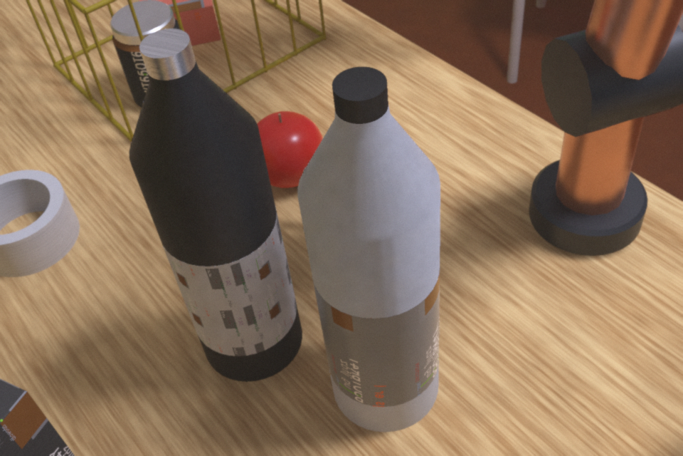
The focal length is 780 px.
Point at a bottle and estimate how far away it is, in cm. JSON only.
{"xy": [374, 257], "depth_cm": 46.4}
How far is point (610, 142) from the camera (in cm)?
64.6
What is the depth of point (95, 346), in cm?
70.5
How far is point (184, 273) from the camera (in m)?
0.57
